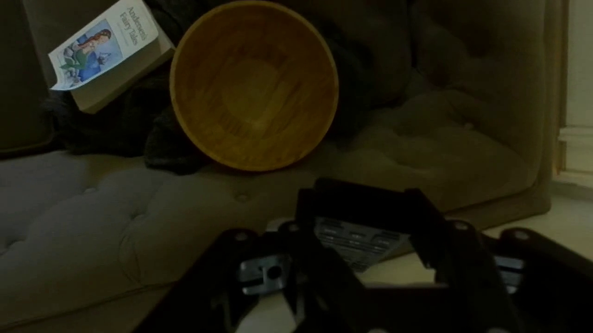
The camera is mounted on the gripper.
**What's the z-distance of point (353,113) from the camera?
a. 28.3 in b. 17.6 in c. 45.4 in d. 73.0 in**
a. 28.3 in

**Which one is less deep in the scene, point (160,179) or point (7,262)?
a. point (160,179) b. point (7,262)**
b. point (7,262)

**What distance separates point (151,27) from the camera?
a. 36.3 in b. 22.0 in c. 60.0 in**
b. 22.0 in

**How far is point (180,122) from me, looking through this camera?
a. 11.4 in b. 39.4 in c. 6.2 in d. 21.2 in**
d. 21.2 in

